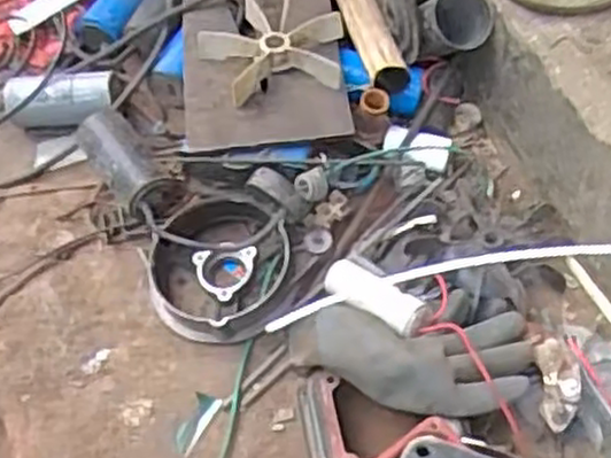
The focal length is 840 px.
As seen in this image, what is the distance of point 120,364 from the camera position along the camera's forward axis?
2.427 feet

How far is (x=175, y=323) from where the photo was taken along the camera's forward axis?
2.442ft

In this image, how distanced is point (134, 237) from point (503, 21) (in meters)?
0.401

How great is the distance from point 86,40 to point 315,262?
40.4 centimetres

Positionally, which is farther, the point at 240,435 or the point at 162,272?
the point at 162,272

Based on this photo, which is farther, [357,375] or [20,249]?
[20,249]

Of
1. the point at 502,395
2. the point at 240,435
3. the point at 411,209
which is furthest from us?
the point at 411,209

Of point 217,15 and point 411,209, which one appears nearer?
point 411,209

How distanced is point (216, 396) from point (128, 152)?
25.9 cm

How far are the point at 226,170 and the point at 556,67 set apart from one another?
31.0 cm

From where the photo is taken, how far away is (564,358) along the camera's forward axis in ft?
2.136

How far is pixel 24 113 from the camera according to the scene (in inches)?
35.40

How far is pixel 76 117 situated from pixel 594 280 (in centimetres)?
53.7

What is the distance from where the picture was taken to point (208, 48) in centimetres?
83.9

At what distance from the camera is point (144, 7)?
0.932 meters

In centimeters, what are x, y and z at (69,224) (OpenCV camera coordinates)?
(-22.5, -0.5, 84.0)

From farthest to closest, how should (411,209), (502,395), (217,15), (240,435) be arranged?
(217,15), (411,209), (240,435), (502,395)

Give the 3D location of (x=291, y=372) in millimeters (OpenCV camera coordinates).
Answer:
(-11, 120, 713)

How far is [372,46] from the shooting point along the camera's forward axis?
81.7 centimetres

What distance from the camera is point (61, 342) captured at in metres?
0.764

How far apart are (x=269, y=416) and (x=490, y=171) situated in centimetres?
32.7

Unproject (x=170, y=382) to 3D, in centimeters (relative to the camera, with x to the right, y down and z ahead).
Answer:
(-11.1, 12.8, 72.3)

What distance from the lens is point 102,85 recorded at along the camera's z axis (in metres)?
0.862
